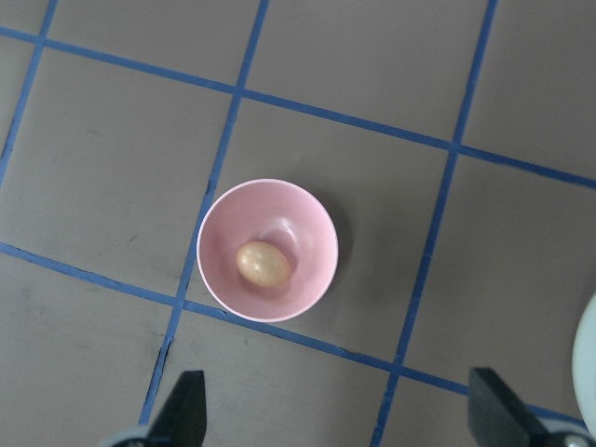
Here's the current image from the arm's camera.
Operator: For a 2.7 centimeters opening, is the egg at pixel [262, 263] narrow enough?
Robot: no
